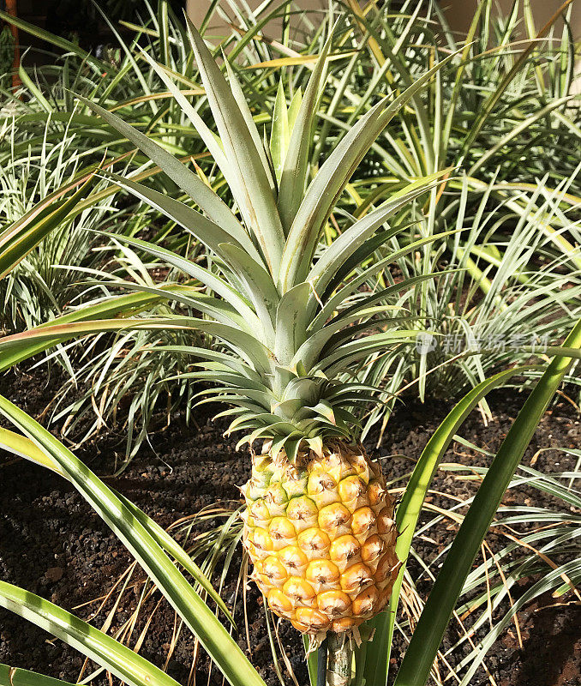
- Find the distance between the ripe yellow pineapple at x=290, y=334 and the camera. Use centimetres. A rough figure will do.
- 65 centimetres
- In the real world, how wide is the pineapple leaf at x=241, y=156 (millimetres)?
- 25 millimetres
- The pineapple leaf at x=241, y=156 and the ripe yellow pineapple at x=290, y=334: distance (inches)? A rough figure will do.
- 5 inches
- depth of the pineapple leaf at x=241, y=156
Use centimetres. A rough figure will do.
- 60 centimetres
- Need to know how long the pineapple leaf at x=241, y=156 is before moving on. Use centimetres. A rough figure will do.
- 18 centimetres
